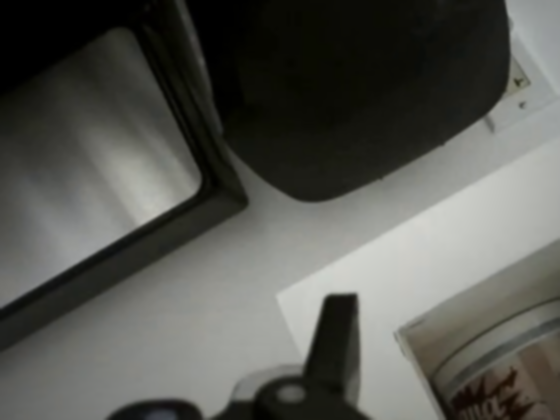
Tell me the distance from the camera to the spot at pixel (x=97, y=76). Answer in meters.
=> Around 0.649 meters
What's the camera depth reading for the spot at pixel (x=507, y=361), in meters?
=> Around 0.329 meters
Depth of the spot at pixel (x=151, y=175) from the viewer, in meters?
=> Around 0.605 meters
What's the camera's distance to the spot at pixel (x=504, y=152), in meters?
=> Around 0.626 meters
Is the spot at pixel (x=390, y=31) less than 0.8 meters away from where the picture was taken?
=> Yes
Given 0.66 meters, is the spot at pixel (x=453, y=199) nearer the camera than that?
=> Yes
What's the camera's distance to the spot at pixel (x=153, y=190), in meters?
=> Around 0.601 meters
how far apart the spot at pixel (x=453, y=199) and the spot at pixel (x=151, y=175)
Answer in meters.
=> Around 0.358 meters
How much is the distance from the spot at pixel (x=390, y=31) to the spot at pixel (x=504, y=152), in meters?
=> Around 0.220 meters
